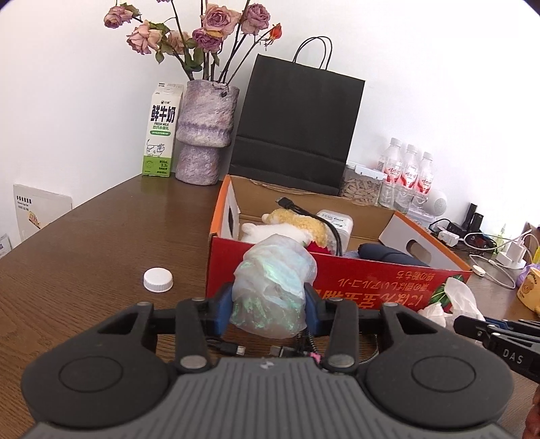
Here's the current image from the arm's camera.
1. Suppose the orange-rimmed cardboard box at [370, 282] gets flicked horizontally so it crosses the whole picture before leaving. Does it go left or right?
left
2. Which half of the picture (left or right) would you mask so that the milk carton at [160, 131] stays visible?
right
